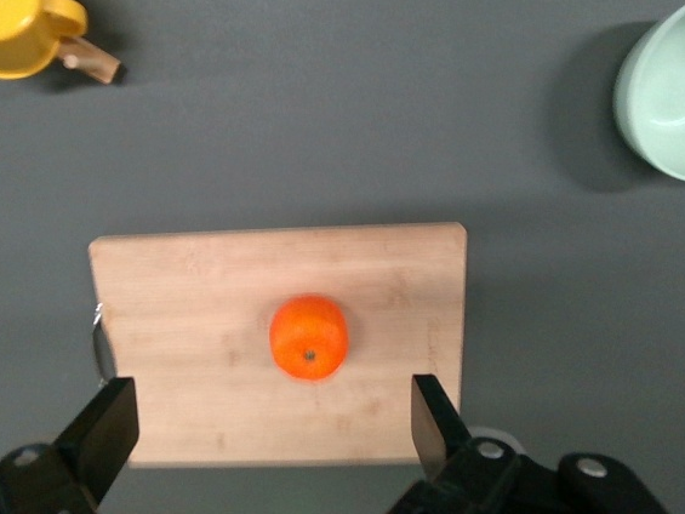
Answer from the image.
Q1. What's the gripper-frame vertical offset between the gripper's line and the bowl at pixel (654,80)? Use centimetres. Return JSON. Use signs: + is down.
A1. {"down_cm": -16.0}

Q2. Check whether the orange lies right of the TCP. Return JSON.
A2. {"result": true}

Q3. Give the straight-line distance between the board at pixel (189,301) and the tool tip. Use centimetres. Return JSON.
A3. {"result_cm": 27.9}

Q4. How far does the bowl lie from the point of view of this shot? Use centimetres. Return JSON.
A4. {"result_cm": 36.8}

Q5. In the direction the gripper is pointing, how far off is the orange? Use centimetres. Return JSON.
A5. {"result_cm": 20.6}

